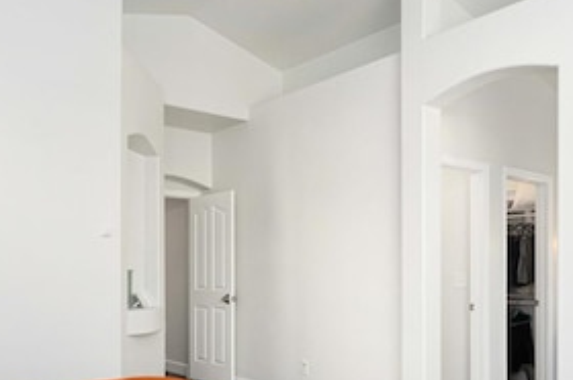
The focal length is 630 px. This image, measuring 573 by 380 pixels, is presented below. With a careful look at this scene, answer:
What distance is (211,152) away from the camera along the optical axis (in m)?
6.45

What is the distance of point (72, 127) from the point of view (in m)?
4.06

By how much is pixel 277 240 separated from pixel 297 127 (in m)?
0.98

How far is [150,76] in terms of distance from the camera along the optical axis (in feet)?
16.8

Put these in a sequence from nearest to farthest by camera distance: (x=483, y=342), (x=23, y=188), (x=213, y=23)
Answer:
(x=23, y=188), (x=483, y=342), (x=213, y=23)

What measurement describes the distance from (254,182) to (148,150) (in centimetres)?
103

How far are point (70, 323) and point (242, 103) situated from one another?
9.36ft

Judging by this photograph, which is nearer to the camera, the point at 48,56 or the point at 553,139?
the point at 48,56

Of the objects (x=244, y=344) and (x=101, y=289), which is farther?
(x=244, y=344)

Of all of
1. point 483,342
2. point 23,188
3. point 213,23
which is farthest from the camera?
point 213,23

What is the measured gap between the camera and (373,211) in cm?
465

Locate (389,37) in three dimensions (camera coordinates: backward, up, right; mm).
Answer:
(-5425, 1227, 846)

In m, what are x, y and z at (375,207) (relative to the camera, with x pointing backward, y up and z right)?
(-4.64, -0.14, 0.65)

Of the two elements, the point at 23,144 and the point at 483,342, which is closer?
the point at 23,144

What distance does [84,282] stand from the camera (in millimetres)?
3949

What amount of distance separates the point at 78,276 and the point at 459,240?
3.04 metres

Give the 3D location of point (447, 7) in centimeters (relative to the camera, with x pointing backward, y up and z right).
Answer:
(-444, 120, 107)

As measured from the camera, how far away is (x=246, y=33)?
5.82 meters

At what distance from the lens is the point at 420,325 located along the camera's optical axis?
13.4 ft

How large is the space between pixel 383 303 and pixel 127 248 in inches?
85.6

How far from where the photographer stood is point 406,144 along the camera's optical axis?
4.31 metres

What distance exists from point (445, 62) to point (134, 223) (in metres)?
2.85

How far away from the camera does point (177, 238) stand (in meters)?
7.41
